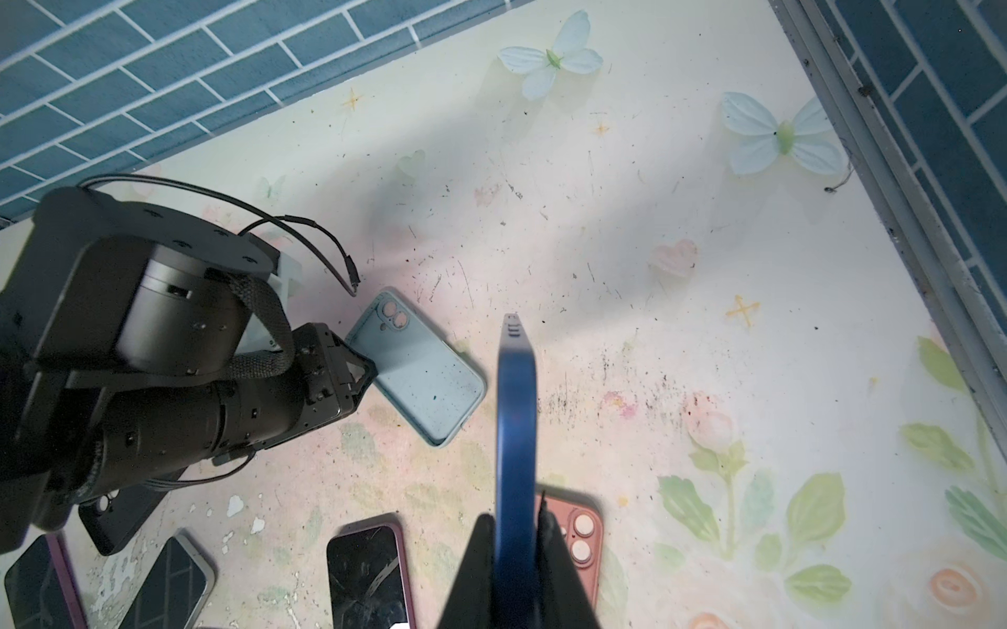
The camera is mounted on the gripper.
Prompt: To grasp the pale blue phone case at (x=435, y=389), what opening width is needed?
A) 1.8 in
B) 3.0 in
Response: B)

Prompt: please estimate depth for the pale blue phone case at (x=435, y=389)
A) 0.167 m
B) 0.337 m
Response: B)

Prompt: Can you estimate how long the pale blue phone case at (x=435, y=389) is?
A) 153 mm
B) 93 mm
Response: A)

